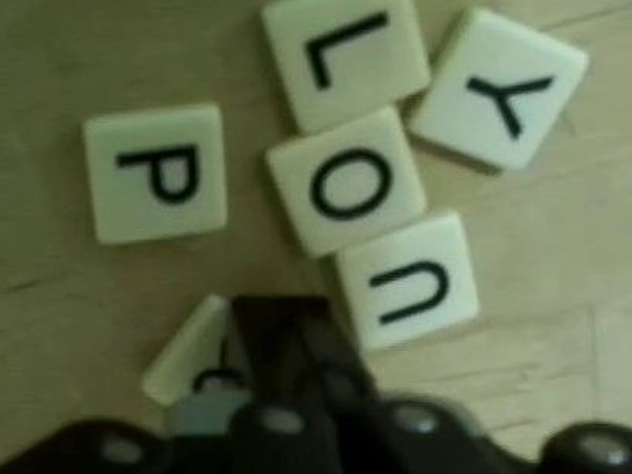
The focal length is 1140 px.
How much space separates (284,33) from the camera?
0.153 metres

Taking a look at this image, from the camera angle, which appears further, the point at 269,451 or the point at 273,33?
the point at 273,33

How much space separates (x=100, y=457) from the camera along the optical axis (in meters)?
0.115

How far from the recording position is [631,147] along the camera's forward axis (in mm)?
179

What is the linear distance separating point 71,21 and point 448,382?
0.084m

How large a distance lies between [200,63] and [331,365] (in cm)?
4.4

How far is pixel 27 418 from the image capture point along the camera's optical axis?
0.570ft

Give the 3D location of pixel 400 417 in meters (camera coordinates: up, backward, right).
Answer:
(-0.020, -0.132, 0.009)

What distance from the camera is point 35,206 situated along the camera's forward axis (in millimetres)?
158

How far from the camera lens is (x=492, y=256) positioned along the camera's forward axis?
0.595 ft

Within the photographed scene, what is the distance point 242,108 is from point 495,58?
34 millimetres

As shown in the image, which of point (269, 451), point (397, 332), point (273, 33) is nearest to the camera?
point (269, 451)

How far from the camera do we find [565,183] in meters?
0.179

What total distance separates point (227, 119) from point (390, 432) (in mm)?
53

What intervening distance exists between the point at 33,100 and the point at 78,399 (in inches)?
1.96

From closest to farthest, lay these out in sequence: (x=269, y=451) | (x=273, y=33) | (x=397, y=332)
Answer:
(x=269, y=451), (x=273, y=33), (x=397, y=332)

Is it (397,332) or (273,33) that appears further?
(397,332)

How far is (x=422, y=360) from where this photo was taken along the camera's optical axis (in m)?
0.187

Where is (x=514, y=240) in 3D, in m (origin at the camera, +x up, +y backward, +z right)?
(-0.001, -0.181, 0.028)

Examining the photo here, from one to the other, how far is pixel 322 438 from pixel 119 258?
5.2 cm

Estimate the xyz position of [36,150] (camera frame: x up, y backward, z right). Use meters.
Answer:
(0.012, -0.155, -0.038)

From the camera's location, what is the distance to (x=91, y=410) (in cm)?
17.6
